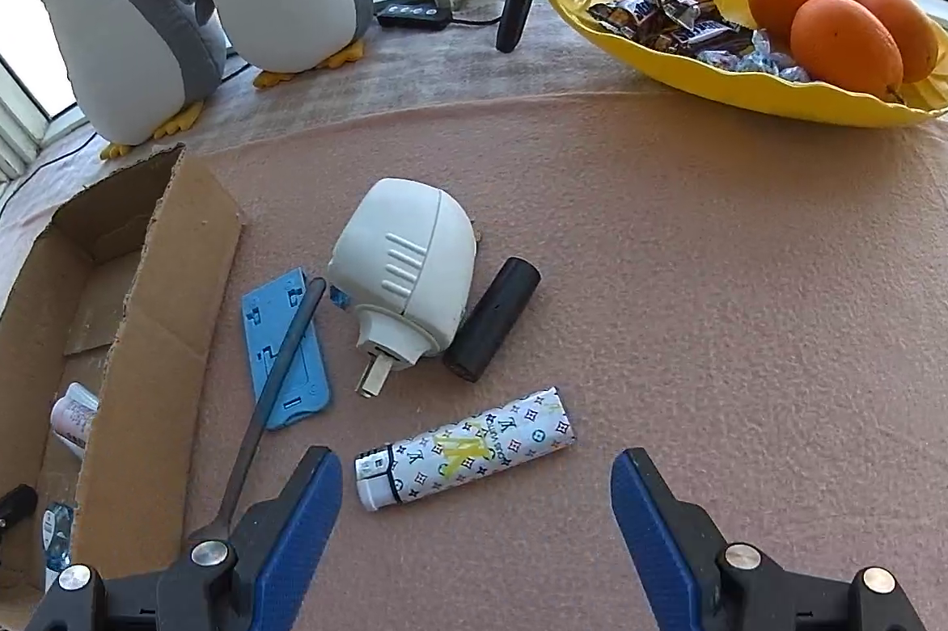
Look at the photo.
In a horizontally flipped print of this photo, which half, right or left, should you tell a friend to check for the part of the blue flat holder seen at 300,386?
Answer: Right.
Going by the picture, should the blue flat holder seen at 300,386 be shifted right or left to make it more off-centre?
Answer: Left.
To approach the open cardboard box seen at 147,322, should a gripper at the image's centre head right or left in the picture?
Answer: Left.
